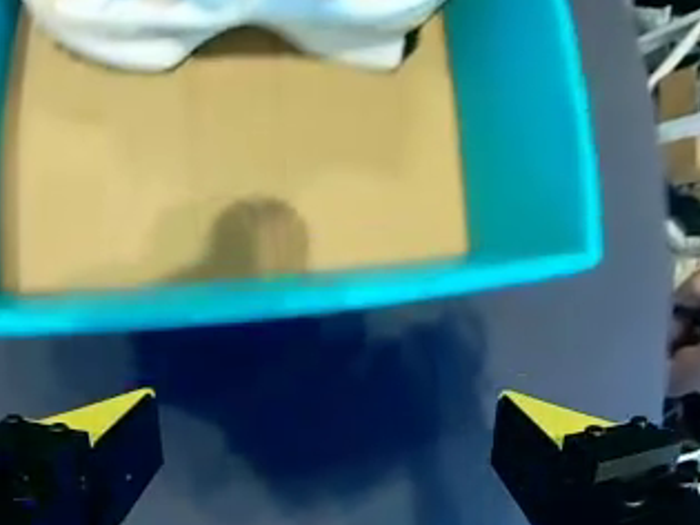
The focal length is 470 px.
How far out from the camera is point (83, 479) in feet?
0.240

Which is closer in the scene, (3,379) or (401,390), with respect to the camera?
(3,379)

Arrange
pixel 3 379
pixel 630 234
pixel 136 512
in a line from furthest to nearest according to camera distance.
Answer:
pixel 630 234
pixel 136 512
pixel 3 379

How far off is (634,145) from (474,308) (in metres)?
0.292

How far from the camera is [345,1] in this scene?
244mm

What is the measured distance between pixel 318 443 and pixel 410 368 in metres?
0.092

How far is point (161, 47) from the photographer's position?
267mm

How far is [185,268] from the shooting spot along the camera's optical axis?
0.301m

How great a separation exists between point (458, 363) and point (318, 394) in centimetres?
12.0

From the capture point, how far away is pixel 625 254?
17.69 inches

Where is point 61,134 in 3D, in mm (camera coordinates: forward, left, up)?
(269, 199, 85)

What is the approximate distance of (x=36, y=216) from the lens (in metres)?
0.266

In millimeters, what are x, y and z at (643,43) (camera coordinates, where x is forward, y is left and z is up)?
(1143, -936, 664)

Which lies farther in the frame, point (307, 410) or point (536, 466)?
point (307, 410)

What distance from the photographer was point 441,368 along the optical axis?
37.1 centimetres

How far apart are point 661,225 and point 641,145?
99mm

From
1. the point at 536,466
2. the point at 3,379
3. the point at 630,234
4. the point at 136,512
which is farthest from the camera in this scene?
the point at 630,234

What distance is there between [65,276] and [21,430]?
0.780 feet

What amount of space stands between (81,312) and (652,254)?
55.3 centimetres

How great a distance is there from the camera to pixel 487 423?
0.388m

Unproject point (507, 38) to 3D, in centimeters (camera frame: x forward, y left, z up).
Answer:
(29.2, -11.4, 15.6)

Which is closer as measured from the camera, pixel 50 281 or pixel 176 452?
pixel 50 281

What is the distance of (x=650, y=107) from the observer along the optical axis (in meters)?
0.472
